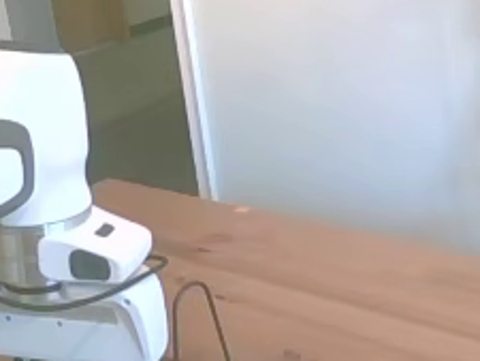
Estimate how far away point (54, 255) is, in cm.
62.1
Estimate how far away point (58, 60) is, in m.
0.617
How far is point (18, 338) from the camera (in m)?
0.669
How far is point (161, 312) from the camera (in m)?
0.655
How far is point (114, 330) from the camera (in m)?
0.645
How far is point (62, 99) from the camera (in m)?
0.615
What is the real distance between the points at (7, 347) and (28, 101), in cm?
21.4
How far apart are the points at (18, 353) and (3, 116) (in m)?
0.211
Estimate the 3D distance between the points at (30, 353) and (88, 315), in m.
0.063
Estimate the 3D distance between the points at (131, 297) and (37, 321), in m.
0.089
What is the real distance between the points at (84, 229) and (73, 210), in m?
0.020
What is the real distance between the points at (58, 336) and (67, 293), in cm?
4.1
